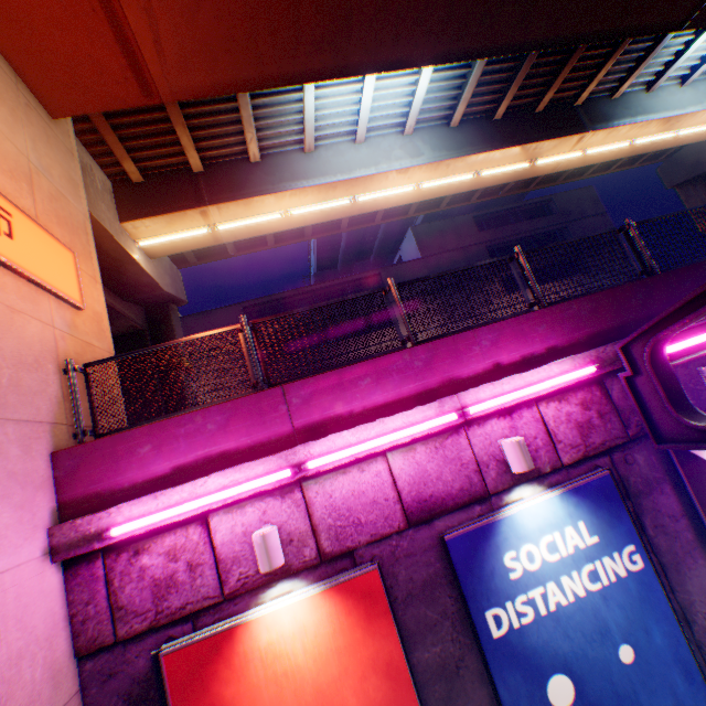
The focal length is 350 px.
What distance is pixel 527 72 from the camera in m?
11.5

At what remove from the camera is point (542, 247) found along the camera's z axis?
6.76 meters

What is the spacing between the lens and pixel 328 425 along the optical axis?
16.1 ft

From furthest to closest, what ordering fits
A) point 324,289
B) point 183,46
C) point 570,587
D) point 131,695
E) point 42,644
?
point 324,289 > point 183,46 > point 570,587 > point 131,695 > point 42,644

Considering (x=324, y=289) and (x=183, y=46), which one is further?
(x=324, y=289)

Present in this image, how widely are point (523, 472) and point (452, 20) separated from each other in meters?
9.34

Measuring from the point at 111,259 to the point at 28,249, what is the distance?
604 cm

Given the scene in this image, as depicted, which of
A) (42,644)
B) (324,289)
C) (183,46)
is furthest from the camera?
(324,289)

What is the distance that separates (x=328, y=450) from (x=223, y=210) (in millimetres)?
9388

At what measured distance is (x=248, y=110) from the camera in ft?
31.2

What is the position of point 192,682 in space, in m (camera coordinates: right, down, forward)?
(-1.77, 3.63, 3.89)

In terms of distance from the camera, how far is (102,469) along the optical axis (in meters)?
4.45

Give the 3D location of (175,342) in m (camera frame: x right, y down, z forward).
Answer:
(-2.77, -0.16, 5.53)

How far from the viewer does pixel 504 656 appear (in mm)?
4301

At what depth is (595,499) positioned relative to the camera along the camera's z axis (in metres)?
4.91

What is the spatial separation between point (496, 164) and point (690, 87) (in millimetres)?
9244

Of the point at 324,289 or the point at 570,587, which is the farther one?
the point at 324,289

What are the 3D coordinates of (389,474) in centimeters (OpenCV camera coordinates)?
(50, 165, 478)

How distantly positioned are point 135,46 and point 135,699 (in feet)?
32.2

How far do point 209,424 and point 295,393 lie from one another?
1.20 metres

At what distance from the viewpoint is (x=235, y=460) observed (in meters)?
4.65

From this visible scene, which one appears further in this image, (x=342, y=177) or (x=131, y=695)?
(x=342, y=177)

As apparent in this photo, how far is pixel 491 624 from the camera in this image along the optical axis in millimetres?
4371
